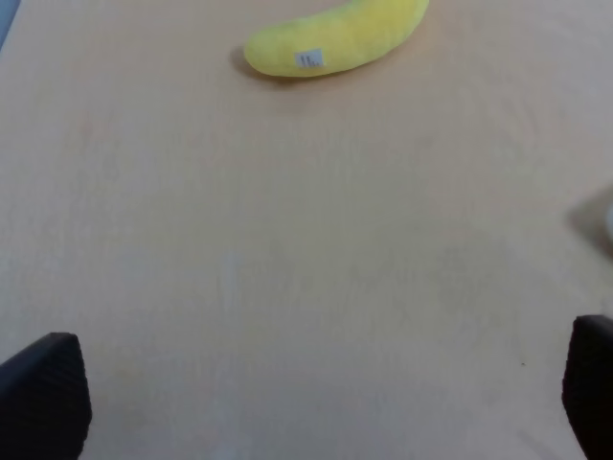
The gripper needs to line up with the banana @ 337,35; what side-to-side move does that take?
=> I'd say 2.3 cm to the right.
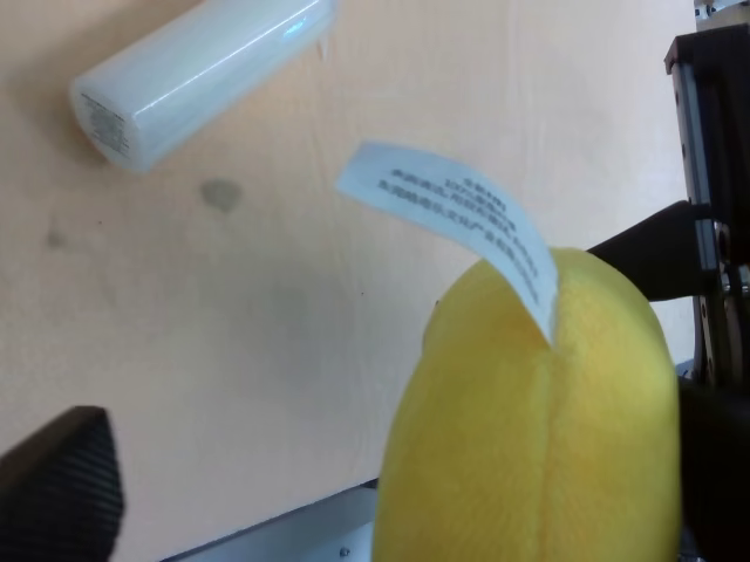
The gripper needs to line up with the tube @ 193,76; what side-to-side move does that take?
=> I'd say 8.4 cm to the left.
